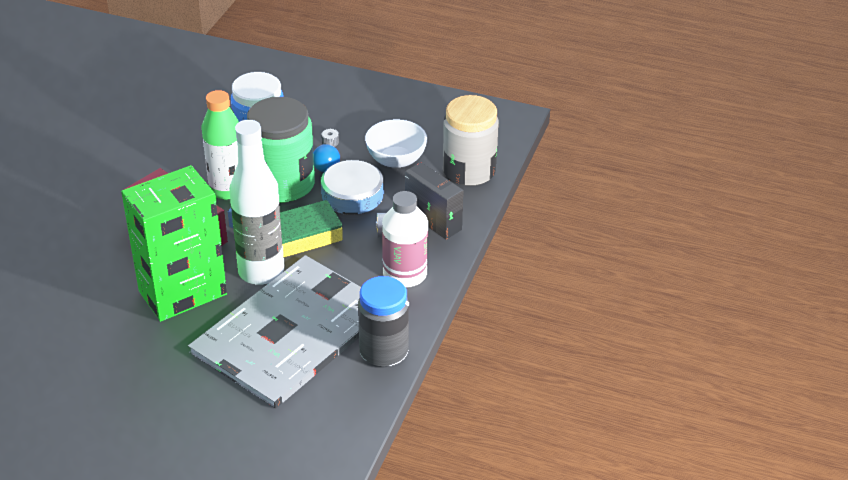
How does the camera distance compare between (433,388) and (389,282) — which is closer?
(389,282)

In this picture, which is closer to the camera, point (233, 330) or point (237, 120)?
point (233, 330)

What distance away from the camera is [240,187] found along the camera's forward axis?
1.707m

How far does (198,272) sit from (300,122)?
25.9 cm

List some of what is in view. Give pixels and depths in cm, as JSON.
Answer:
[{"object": "bottle", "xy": [219, 143], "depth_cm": 186.6}, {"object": "jar", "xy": [470, 140], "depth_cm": 189.7}]

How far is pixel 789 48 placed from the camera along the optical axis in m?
3.335

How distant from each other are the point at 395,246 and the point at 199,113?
481 millimetres

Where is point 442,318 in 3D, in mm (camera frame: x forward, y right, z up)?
(1759, 23, -99)

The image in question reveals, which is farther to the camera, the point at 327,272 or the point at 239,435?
the point at 327,272

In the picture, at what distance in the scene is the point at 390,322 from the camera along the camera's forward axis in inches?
64.59

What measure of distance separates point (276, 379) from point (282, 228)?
25.5cm

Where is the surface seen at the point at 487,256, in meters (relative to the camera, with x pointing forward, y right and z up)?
(2.771, 0.126, -0.033)

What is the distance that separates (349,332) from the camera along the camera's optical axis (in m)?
1.722

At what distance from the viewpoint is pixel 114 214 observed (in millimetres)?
1904

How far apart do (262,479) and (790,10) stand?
2.344 metres

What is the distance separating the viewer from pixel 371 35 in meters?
3.362

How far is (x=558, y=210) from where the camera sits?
113.35 inches

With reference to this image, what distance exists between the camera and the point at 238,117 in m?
1.961
